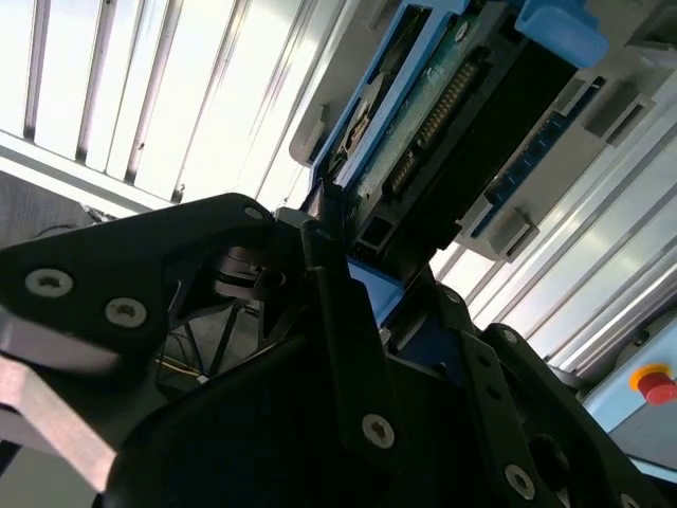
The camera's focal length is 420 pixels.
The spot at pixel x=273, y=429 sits 7 cm from the camera.
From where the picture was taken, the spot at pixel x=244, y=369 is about 7 cm away.
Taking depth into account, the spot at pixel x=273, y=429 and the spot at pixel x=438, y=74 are 10 cm apart.
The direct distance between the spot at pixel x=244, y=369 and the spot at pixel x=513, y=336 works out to 8 cm.
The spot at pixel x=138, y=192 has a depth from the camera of 35 cm.
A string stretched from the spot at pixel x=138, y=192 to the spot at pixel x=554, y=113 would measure 33 cm.
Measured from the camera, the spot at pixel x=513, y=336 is 12 cm away.
